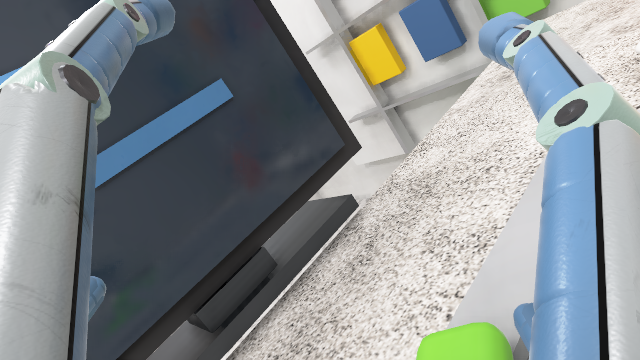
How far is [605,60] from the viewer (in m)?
0.65

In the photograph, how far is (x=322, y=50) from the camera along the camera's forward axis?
101.99 inches

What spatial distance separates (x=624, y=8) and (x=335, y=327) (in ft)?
2.72

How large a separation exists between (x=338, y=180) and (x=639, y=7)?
2775mm

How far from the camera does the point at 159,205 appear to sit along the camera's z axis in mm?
527

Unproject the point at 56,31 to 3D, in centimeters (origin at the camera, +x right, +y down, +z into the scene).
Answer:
(-30.7, -17.3, 48.5)

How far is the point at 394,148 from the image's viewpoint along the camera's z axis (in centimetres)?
271.4

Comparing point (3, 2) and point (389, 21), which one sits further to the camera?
point (389, 21)

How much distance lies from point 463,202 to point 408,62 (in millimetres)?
1863

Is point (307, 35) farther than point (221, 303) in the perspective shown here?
Yes

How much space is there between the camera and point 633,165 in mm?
57

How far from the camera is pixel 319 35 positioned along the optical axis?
2532 millimetres

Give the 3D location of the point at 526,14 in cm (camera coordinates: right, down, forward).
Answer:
(82.9, -66.4, 167.2)

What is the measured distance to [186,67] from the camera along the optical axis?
1.877ft

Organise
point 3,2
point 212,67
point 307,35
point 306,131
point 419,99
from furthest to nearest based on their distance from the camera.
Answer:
point 307,35, point 419,99, point 306,131, point 212,67, point 3,2

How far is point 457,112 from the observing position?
84.8 cm

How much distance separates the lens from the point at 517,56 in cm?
10.5

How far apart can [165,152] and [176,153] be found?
0.01 m

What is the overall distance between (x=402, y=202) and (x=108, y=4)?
0.57 metres

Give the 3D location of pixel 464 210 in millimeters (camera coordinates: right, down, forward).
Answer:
(180, 38, 518)

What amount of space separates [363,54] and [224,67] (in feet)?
5.98

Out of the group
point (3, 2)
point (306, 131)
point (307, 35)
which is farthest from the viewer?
point (307, 35)
